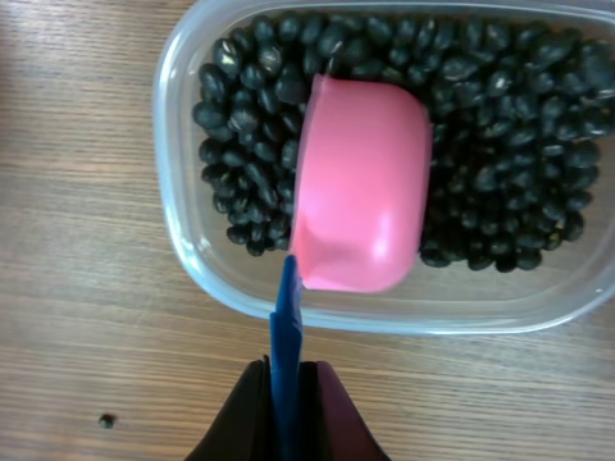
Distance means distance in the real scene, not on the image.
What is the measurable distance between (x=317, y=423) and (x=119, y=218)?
0.621 feet

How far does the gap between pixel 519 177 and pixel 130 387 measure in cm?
27.9

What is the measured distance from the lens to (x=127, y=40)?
0.592 ft

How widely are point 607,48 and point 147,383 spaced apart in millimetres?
305

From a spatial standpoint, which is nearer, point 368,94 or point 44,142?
point 368,94

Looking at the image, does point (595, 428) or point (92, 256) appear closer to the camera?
point (92, 256)

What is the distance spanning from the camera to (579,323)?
9.74 inches

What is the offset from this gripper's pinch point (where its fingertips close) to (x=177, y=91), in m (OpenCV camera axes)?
(-0.035, -0.076, 0.026)

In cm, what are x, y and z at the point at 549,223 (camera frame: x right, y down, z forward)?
(8.7, -0.3, 15.3)

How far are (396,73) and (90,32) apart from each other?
13.7 centimetres

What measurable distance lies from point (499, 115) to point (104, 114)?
0.173 metres

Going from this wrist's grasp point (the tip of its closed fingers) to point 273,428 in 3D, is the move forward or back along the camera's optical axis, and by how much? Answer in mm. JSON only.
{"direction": "back", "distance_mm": 21}

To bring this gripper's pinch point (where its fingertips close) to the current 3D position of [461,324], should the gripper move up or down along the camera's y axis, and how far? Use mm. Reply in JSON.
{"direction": "down", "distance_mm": 21}

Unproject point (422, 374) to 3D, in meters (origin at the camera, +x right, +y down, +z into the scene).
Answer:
(0.074, 0.093, 0.272)

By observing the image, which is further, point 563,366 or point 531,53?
point 563,366

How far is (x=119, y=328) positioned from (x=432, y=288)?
196 millimetres

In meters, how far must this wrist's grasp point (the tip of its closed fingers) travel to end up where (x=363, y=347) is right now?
0.177

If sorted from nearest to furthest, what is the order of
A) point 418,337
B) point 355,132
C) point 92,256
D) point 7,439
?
1. point 355,132
2. point 92,256
3. point 418,337
4. point 7,439

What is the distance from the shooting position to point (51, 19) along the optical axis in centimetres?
17.7

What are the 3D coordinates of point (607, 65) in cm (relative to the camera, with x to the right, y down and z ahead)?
(9.3, -5.1, 13.1)

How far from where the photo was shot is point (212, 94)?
12.9 centimetres

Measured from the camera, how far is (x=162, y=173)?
13.2cm

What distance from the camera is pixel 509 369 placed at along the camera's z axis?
267mm

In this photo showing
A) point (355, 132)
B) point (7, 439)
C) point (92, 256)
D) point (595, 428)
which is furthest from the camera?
point (7, 439)

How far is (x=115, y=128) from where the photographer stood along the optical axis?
200 millimetres

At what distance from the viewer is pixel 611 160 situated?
0.198 metres

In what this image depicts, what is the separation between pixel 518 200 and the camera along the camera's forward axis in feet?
0.492
